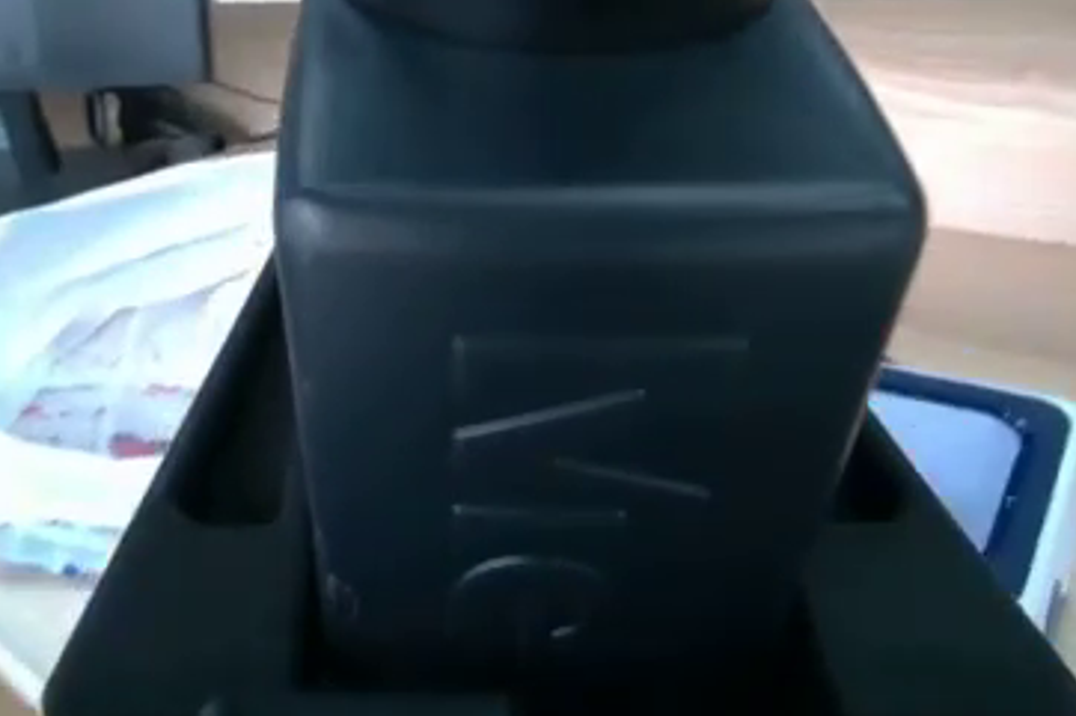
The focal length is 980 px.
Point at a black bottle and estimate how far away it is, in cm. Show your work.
Pixel: (601, 197)
Edges: (277, 215), (922, 215)
Span in pixels = 922 - 277 = 645 px
True span: about 3.6 cm
Depth = focal length * true span / span in pixels = 980 * 3.6 / 645 = 5.5 cm
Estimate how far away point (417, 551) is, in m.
0.068
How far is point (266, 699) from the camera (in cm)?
6.5
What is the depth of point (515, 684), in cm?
7.7
